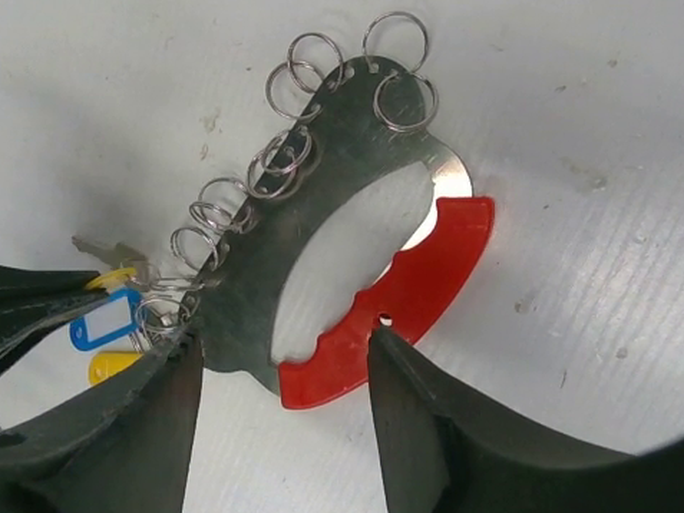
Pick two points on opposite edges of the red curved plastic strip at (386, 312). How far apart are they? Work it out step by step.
Real span: about 11.5 cm
Opposite edges: (294, 409), (492, 202)
Span in the image = sqrt((492 - 294)^2 + (409 - 202)^2) = 286 px
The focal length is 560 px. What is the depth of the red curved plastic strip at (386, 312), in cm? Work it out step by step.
Distance from the camera = focal length * real span / span in the image = 560 * 11.5 / 286 = 22.5 cm
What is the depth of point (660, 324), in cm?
18.6
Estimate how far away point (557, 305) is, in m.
0.198
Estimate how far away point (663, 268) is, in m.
0.184
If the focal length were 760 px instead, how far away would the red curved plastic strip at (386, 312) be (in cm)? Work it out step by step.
Distance from the camera = focal length * real span / span in the image = 760 * 11.5 / 286 = 30.6 cm
